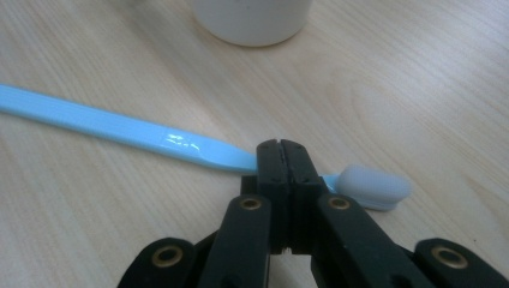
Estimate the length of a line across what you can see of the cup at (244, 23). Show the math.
Physical size: about 5.8 cm
Edges: (199, 23), (304, 23)
Apparent size = 304 - 199 = 105 px
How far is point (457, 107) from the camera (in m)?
0.134
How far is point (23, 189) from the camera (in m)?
0.106
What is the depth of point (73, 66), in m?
0.133
